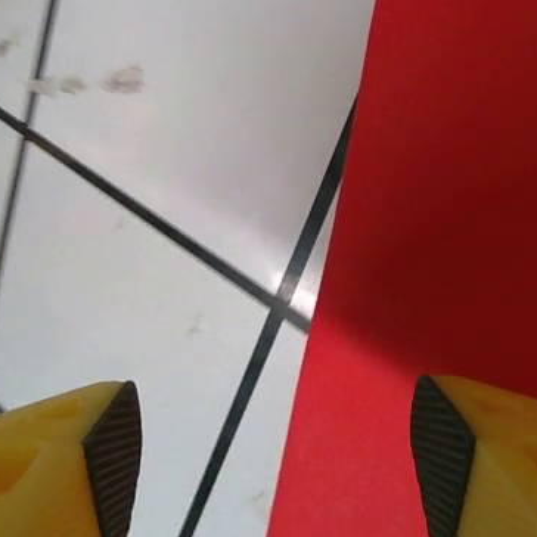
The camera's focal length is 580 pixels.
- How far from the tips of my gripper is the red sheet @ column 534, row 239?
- 5.2 cm.
